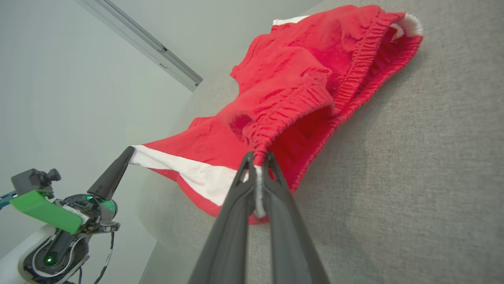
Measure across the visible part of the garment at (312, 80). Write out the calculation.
Real size ~ 25.6 cm
Endpoints: (186, 194), (388, 13)
Apparent size = sqrt((388 - 186)**2 + (194 - 13)**2) = 271 px
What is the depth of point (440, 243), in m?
0.102
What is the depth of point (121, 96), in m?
0.805
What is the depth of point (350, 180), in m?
0.148
